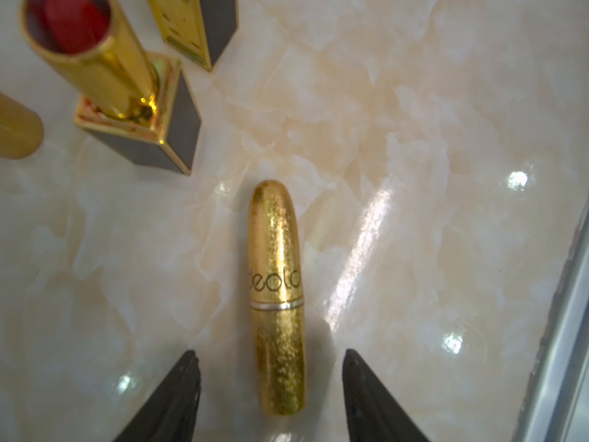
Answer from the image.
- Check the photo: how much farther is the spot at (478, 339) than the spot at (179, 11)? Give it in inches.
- That's about 1.6 inches.
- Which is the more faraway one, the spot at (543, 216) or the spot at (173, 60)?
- Farther: the spot at (543, 216)
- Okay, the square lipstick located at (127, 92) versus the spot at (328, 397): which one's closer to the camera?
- That's the square lipstick located at (127, 92).
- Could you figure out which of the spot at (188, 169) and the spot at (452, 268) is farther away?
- The spot at (452, 268) is further away.
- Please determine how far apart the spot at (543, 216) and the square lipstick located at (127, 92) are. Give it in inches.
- I get 6.8 inches.
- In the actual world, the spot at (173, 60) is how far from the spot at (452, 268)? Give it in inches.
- Estimated: 5.1 inches.
